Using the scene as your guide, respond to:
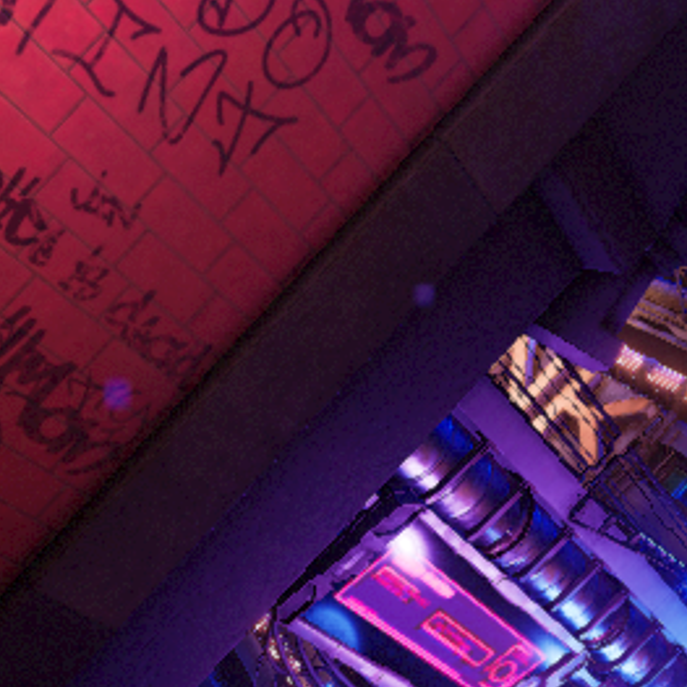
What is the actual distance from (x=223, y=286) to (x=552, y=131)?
4.01 metres

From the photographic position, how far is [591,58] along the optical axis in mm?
9180

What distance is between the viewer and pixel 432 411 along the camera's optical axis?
1177cm

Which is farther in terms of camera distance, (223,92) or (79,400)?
(79,400)

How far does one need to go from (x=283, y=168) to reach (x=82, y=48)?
2.22m

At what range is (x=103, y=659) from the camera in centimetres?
1067

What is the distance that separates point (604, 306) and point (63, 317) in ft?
29.5

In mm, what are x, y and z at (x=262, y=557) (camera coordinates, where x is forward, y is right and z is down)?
(11310, -1136, 2901)

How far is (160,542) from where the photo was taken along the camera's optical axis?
29.3 ft

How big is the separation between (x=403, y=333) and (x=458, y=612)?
6.88 metres

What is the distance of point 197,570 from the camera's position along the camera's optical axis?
427 inches

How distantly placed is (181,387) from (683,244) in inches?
348

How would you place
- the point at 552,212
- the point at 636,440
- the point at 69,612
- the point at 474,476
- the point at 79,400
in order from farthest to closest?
the point at 636,440 > the point at 474,476 > the point at 552,212 > the point at 69,612 > the point at 79,400

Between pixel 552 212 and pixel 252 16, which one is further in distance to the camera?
pixel 552 212

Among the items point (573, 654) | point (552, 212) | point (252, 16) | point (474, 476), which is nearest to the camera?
point (252, 16)

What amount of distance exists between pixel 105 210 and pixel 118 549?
3593mm

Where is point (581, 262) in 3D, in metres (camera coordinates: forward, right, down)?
(12.02, 3.31, -1.15)

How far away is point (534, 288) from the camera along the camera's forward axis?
38.6 feet

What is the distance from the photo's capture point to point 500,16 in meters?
8.79

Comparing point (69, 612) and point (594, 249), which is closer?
point (69, 612)

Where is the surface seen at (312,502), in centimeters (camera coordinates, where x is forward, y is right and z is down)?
(1136, -46, 216)

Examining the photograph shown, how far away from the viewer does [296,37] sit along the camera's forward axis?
7.80m

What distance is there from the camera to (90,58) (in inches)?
275
